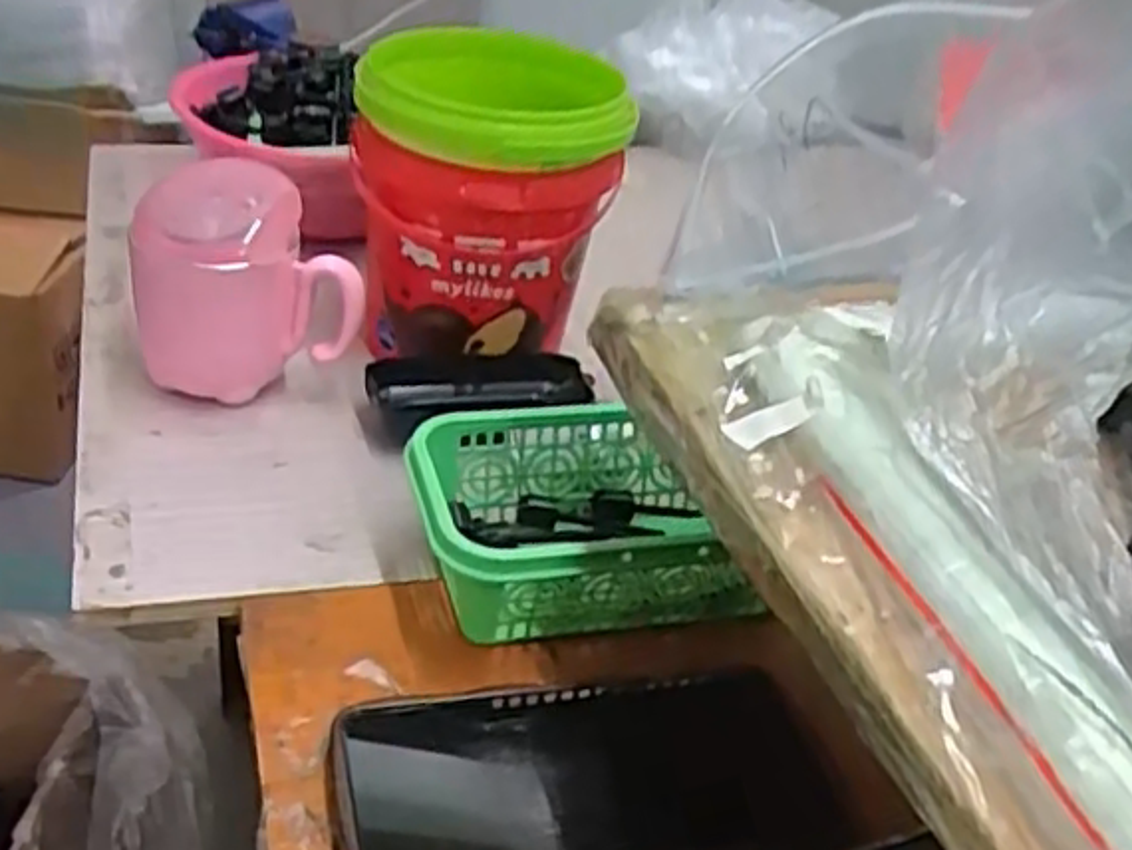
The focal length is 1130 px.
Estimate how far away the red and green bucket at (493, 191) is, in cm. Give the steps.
Edge pixels: (493, 29), (493, 355)
Physical size ≈ 17.1 cm
Size in the image = 355 - 29 = 326 px
Depth = focal length · physical size / size in the image = 1130 · 17.1 / 326 = 59.3 cm
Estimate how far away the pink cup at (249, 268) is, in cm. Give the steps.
Edge pixels: (246, 158), (246, 403)
Physical size ≈ 12.1 cm
Size in the image = 403 - 158 = 245 px
Depth = focal length · physical size / size in the image = 1130 · 12.1 / 245 = 55.8 cm
